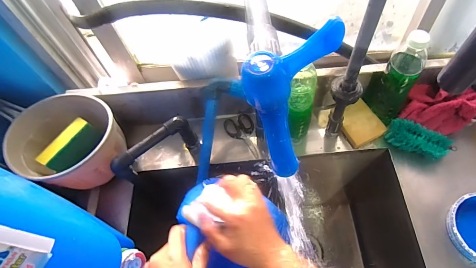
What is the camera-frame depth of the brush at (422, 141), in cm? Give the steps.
Opposite edges: (388, 127), (447, 153)
Real span across the line of sight ≈ 13.5 cm
Apparent span = √((447 - 388)² + (153 - 127)²) = 64 px
Focal length ≈ 280 px
Distance from the camera = focal length × real span / apparent span = 280 × 13.5 / 64 = 59.1 cm
